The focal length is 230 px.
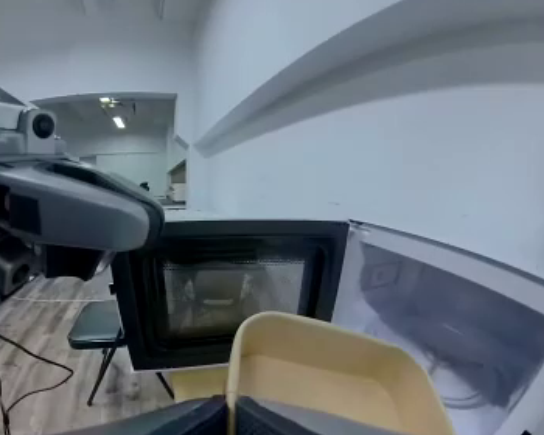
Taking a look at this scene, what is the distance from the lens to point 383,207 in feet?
2.348

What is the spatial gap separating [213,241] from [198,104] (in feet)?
8.799

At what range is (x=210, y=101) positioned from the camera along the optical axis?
6.583 ft

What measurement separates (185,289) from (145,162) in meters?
4.799

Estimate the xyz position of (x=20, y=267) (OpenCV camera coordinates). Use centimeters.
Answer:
(-17.5, 2.3, 10.7)

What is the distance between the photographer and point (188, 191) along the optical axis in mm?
2964

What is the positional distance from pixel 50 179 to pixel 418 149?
2.441 feet

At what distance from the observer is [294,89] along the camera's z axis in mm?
1117

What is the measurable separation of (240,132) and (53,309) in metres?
2.206

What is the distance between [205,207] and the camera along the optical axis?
2906 mm

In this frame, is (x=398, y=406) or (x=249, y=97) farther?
(x=249, y=97)

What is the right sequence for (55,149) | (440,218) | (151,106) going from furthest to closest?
(151,106) → (440,218) → (55,149)

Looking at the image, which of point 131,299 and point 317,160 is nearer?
point 131,299

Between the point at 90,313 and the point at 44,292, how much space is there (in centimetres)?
162.6

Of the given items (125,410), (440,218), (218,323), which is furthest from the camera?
(125,410)

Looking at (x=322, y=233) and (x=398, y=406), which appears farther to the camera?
(x=322, y=233)

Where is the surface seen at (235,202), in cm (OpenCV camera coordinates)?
(-29.3, -12.5, 192.7)

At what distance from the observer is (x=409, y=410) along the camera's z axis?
135mm

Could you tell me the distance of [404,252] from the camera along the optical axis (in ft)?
0.987

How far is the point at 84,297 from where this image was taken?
1715mm

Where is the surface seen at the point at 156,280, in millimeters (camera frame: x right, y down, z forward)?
(-157, 81, 284)

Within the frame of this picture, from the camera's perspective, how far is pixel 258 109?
58.36 inches

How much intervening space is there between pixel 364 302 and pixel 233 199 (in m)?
1.637
